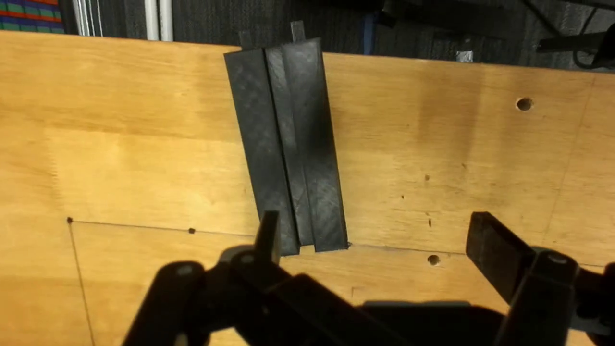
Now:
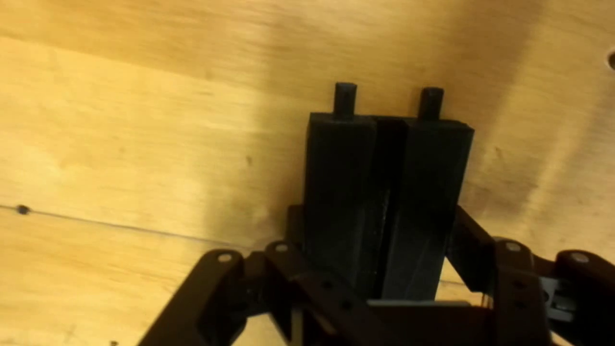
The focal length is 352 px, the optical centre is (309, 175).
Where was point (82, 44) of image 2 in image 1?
[224, 137]
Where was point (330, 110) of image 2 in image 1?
hidden
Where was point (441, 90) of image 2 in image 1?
hidden
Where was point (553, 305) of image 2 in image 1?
on the gripper
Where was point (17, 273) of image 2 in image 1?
hidden
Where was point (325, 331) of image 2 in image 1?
on the gripper
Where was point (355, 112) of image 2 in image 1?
hidden
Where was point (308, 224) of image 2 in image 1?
moved
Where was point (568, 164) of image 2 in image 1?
[511, 168]
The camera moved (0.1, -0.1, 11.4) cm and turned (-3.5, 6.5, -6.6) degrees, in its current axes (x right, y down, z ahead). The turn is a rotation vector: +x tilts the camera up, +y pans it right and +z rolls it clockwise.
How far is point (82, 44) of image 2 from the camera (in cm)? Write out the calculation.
In image 1: (224, 137)
Lens distortion: small
Without the rotation = (224, 137) rotated by (3.5, -6.5, 6.6) degrees = (186, 101)
Disparity in x = 186 − 82 = 104 px
Pixels from centre = 186 − 309 = -123 px
Depth = (focal length × move right − pixels from centre × move ahead) ÷ disparity = (352 × 0.1 − (-123) × 11.4) ÷ 104 = (35.2 − (-1402.2)) ÷ 104 = 1437.4 ÷ 104 = 13.8 cm
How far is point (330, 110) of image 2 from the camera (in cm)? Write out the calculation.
In image 1: hidden, so can't triangulate
Depth by eye ≈ 15.0 cm
